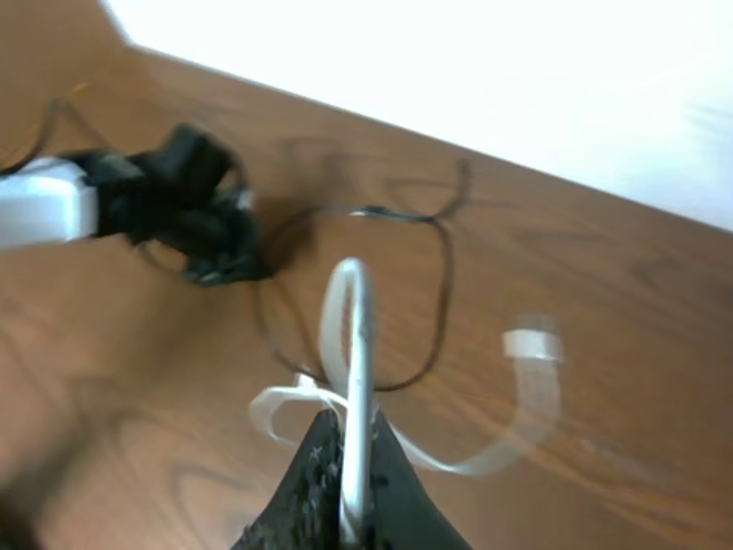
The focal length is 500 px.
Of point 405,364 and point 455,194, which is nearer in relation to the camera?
point 405,364

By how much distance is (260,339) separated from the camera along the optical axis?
0.637 metres

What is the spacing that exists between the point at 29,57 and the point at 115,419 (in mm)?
716

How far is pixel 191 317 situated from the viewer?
2.204 feet

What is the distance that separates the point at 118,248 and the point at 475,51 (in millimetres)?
588

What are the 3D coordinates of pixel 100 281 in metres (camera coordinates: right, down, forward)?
(-0.405, 0.010, 0.729)

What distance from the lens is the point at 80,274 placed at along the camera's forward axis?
74.4cm

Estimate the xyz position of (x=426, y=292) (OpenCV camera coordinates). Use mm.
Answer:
(75, 22, 629)

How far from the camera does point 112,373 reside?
0.648 m

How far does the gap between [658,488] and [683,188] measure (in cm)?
33.1

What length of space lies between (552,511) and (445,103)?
50.8cm

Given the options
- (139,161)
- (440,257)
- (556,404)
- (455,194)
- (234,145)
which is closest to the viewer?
(139,161)

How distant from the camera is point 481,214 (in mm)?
671

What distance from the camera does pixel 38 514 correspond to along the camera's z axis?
573mm

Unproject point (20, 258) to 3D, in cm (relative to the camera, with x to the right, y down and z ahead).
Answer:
(-57.3, -2.7, 78.2)

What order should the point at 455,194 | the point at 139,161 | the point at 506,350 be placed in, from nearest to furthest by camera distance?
the point at 139,161, the point at 506,350, the point at 455,194

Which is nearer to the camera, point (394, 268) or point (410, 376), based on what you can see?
point (410, 376)

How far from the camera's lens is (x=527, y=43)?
54.2cm

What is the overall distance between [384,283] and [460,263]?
10.0cm

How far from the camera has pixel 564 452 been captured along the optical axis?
516mm

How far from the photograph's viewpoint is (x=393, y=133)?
30.33 inches

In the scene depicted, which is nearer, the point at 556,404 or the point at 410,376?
the point at 556,404

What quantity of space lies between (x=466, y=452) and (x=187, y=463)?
32.2cm
